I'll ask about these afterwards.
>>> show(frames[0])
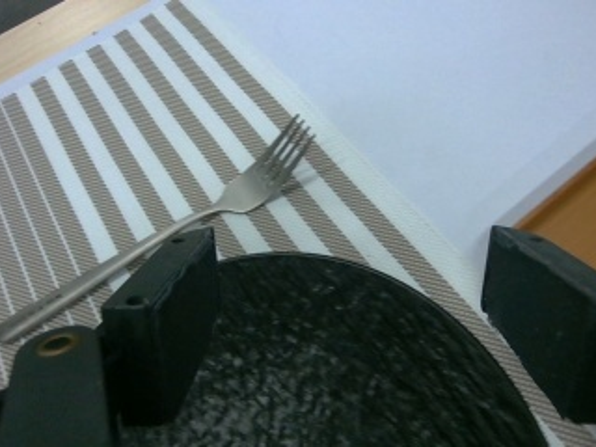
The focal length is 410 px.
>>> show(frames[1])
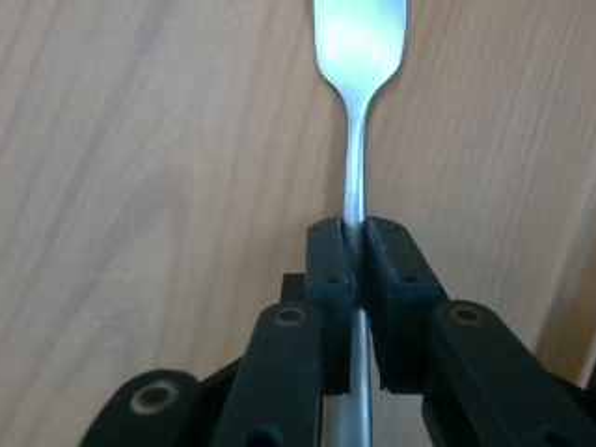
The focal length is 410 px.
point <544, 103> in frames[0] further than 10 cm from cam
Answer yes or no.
Yes
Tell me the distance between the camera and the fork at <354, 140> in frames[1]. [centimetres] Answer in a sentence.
The camera sees the fork at <354, 140> in frames[1] at a depth of 11.2 cm.
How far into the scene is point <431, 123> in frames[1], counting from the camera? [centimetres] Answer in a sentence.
Seen from the camera, point <431, 123> in frames[1] lies at a depth of 11.4 cm.
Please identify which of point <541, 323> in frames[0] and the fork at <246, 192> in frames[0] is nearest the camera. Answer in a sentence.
Of the fork at <246, 192> in frames[0] and point <541, 323> in frames[0], the one nearer the lens is point <541, 323> in frames[0].
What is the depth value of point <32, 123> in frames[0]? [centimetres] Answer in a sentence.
The camera's distance to point <32, 123> in frames[0] comes out to 28.8 cm.
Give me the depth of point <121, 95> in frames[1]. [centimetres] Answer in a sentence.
From the lens, point <121, 95> in frames[1] is about 11.2 cm away.
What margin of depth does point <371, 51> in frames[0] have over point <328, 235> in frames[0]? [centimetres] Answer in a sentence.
Subtracting the depth of point <328, 235> in frames[0] from that of point <371, 51> in frames[0] gives 5.1 cm.
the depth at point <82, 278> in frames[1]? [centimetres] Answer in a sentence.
Point <82, 278> in frames[1] sits 11.4 cm from the camera.
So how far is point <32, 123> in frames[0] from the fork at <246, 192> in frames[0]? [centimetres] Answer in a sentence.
The segment joining point <32, 123> in frames[0] and the fork at <246, 192> in frames[0] has a length of 17.2 cm.
